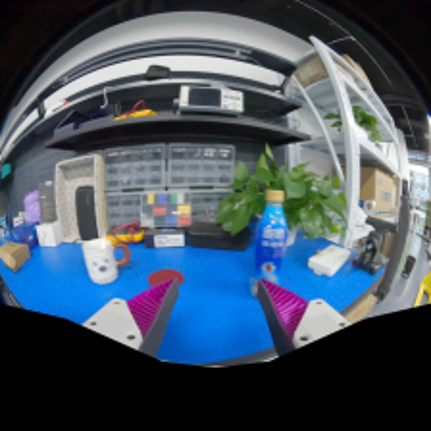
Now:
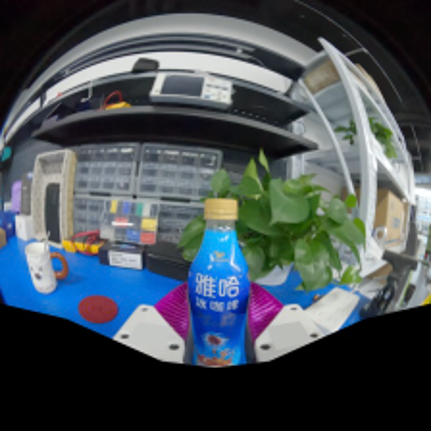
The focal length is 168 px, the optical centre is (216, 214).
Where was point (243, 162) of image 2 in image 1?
[249, 151]
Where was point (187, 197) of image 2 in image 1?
[211, 184]
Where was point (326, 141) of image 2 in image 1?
[316, 129]
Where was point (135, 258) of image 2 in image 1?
[178, 238]
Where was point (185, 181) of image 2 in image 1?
[208, 172]
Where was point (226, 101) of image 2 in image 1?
[240, 109]
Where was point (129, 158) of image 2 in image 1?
[158, 157]
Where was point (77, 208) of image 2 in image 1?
[110, 205]
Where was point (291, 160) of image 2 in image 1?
[288, 147]
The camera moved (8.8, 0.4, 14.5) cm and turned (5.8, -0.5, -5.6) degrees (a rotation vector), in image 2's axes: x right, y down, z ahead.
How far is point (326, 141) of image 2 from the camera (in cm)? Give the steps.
Same point in image 1: (316, 129)
Lens distortion: too large to triangulate
Depth by eye: about 82.8 cm
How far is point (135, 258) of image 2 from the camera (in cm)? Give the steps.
Same point in image 1: (178, 238)
Lens distortion: too large to triangulate
Depth by eye: about 41.5 cm
